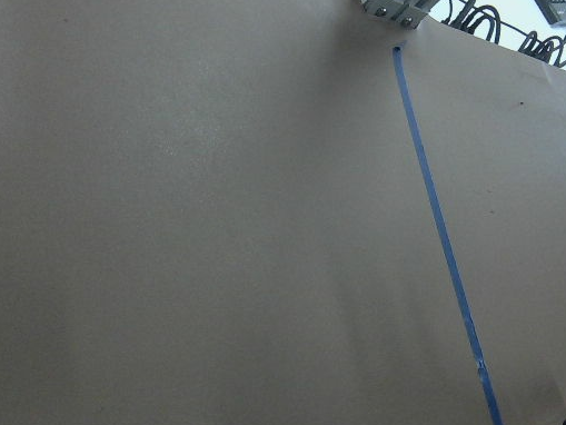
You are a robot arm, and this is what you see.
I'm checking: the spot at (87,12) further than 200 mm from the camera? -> yes
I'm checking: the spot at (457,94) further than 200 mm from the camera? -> yes
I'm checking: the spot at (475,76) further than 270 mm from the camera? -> yes
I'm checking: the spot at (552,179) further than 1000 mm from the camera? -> no
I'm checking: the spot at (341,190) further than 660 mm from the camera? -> no
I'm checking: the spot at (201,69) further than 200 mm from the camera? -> yes
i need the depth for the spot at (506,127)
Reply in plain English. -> Looks like 527 mm.
